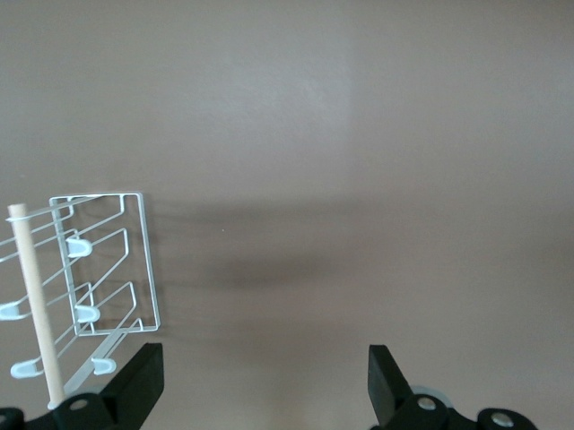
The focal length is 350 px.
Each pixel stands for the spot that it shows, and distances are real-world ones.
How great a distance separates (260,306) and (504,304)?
0.419 metres

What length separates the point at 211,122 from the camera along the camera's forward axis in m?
0.504

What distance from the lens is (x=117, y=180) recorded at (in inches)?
20.31

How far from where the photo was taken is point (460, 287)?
58.2 cm

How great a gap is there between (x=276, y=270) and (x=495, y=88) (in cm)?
43.1

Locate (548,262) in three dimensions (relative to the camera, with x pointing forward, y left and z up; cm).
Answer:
(58.0, -43.6, -7.4)

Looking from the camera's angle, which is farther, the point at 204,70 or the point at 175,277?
the point at 175,277

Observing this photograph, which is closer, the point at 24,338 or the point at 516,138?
the point at 516,138

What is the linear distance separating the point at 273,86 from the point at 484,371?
0.611m

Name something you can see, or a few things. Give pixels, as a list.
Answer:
- rack (100, 269)

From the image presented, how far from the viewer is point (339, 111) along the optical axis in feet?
1.670

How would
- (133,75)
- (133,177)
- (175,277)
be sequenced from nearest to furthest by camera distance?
(133,75) < (133,177) < (175,277)

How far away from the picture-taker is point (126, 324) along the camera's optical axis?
568 mm

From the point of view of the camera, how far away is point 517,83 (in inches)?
20.16

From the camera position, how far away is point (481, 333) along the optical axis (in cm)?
60.5

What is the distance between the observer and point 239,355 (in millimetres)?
592

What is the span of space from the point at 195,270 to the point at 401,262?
334 mm

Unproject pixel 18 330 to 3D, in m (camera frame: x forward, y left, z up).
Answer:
(0.563, 0.444, -0.182)
